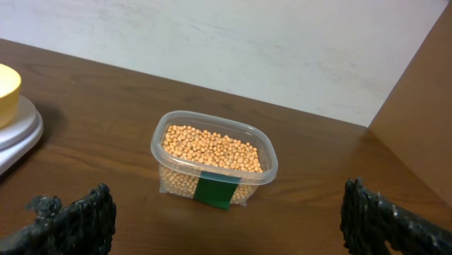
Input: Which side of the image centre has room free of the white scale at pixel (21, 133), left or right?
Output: right
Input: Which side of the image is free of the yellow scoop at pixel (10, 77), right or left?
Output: right
